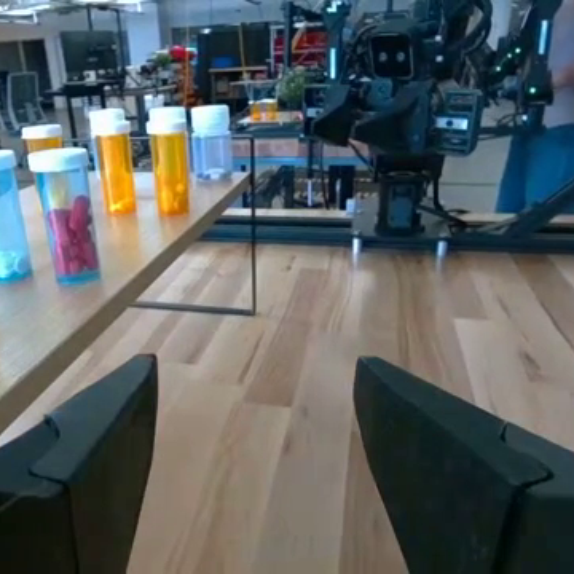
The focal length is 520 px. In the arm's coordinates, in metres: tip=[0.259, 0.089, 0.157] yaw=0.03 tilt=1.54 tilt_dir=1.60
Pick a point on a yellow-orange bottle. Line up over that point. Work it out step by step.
Yellow-orange bottle: pixel (168, 128)
Where the gripper would land: below the picture
Offset right in the picture ≈ -0.043 m
Offset up in the picture ≈ 0.271 m
Picture right, in the arm's axes = (cos(yaw), sin(yaw)) = (cos(0.03), sin(0.03)) = (1.000, 0.030)
Picture up, in the arm's axes = (-sin(yaw), cos(yaw)) = (-0.030, 1.000)
Move = offset right × picture right + offset up × picture up = -0.043 × (1.000, 0.030) + 0.271 × (-0.030, 1.000) = (-0.051, 0.270) m
New position = tip + move = (0.259, 0.089) + (-0.051, 0.270) = (0.208, 0.359) m
Distance to move = √((-0.051)² + 0.270²) = 0.275 m
Lined up before the move (within 0.02 m)? 0.275 ≥ 0.02, so no
